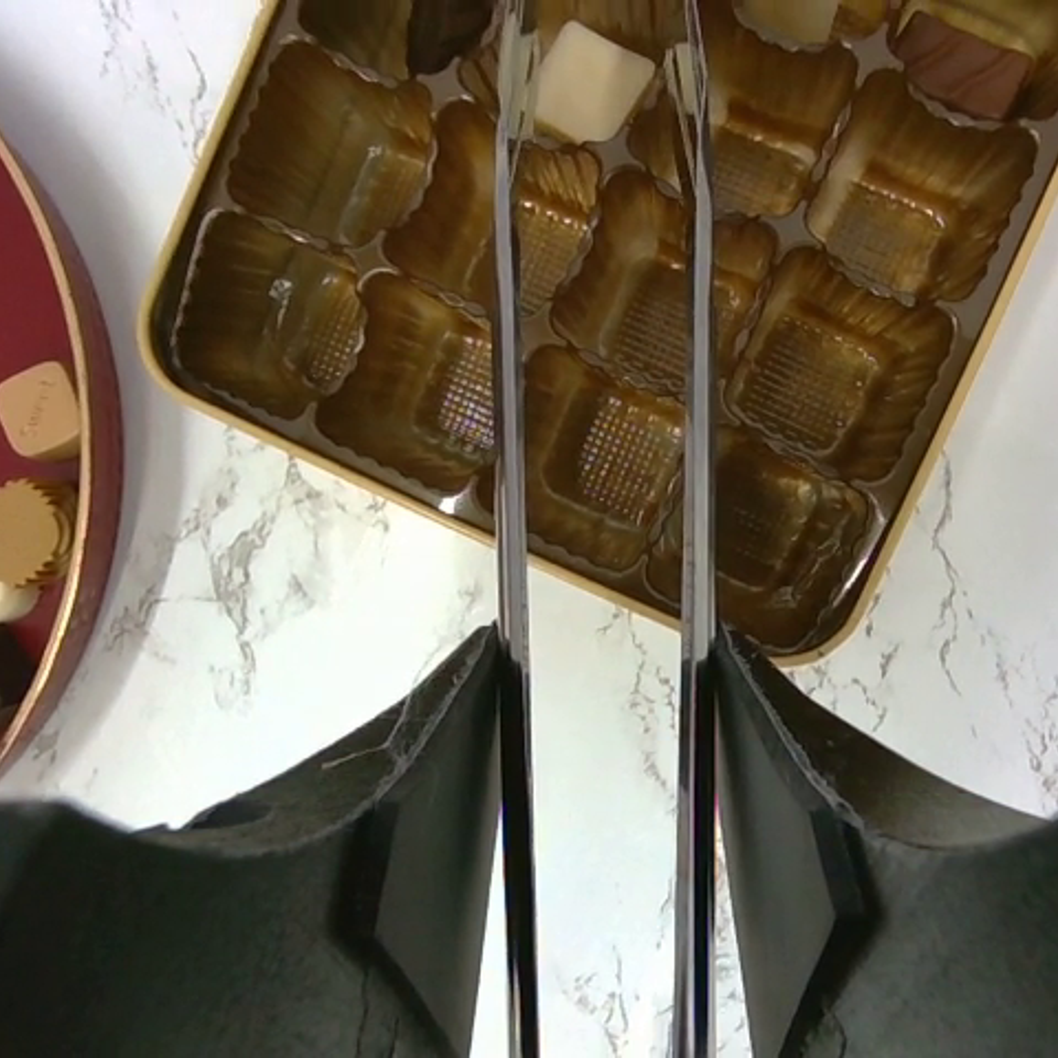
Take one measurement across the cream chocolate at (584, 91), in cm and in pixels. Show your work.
True span ≈ 2.8 cm
Edges: (560, 138), (610, 42)
Span in pixels = √((610 - 560)² + (138 - 42)²) = 108 px
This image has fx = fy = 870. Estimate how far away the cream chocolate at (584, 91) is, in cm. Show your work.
Depth = focal length × true span / span in pixels = 870 × 2.8 / 108 = 22.6 cm
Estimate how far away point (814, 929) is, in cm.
7.0
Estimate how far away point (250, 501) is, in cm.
25.9
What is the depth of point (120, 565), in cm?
26.3
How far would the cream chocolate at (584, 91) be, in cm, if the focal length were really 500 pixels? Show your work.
Depth = focal length × true span / span in pixels = 500 × 2.8 / 108 = 13.0 cm
